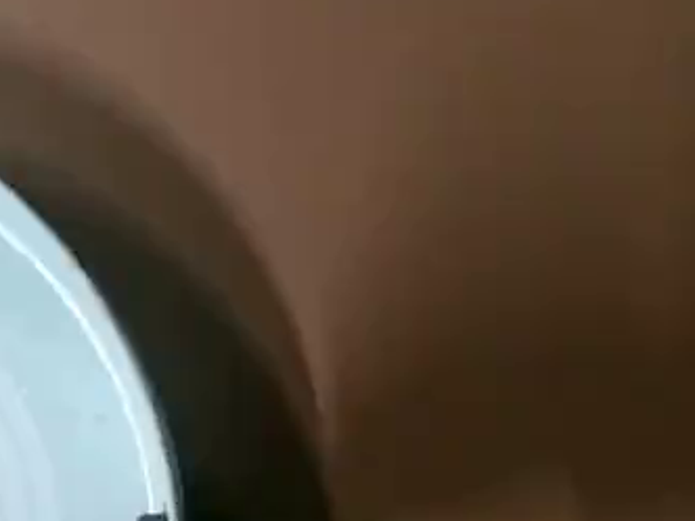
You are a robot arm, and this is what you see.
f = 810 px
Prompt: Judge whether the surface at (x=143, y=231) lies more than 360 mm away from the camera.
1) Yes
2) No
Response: 2)

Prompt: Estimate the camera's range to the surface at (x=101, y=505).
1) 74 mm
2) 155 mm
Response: 2)

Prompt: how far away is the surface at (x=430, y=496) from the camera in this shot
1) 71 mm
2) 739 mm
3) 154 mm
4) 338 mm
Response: 3)

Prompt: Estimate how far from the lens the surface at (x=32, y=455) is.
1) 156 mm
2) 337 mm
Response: 1)

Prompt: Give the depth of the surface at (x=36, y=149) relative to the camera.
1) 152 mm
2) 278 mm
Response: 1)

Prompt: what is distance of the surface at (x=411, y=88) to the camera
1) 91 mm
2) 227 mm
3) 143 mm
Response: 3)

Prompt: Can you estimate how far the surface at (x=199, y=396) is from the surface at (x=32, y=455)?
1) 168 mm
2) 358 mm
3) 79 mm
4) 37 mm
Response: 4)

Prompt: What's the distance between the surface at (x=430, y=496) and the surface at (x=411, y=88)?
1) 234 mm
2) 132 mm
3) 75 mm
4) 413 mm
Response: 3)

